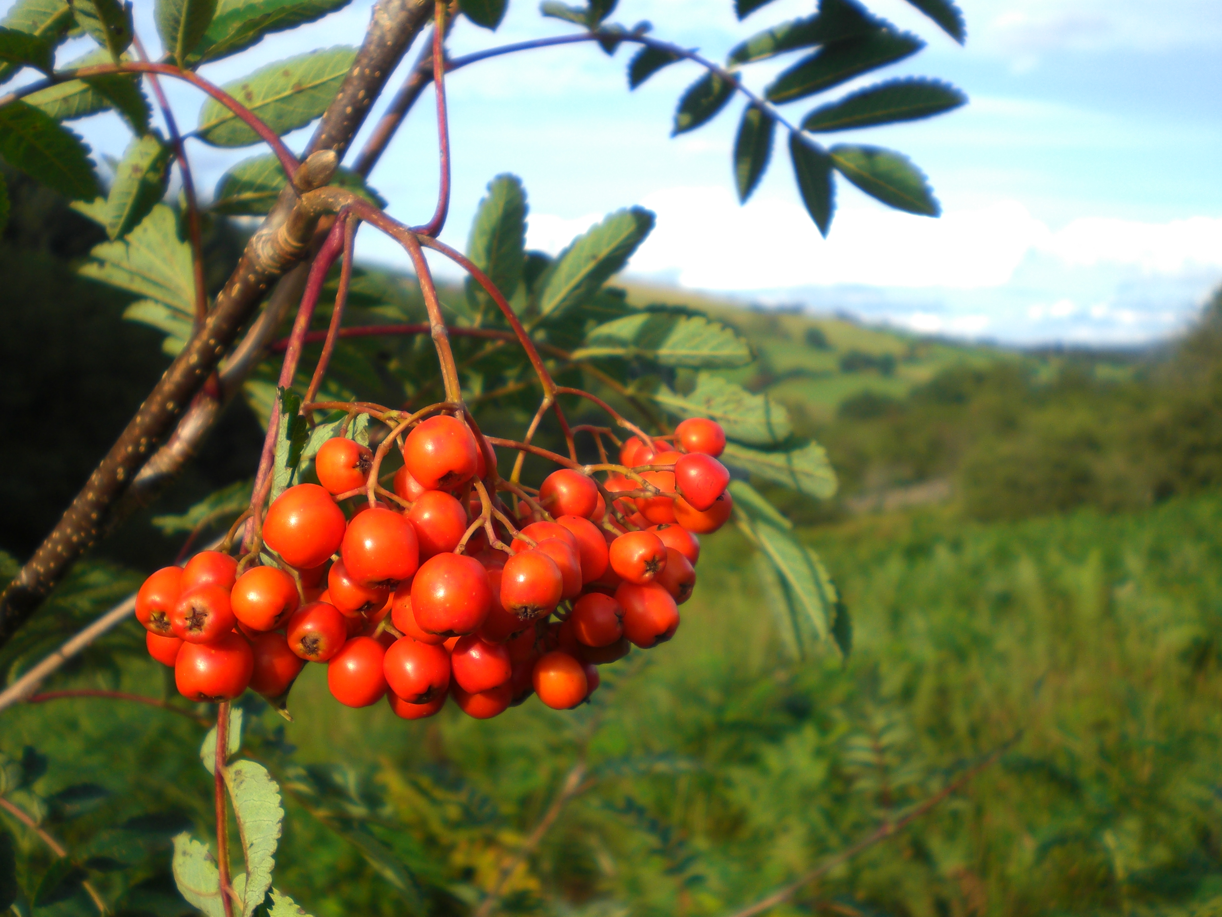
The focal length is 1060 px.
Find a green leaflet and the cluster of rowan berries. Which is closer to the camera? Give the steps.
Green leaflet: at (667, 341), depth: about 17.8 cm
Cluster of rowan berries: at (448, 576), depth: about 11.0 cm
Depths: 11.0 < 17.8
Closer to the camera: cluster of rowan berries
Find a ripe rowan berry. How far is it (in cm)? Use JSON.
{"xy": [304, 526], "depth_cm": 11.3}
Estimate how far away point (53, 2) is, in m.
0.160
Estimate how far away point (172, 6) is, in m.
0.153
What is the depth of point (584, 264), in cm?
19.3
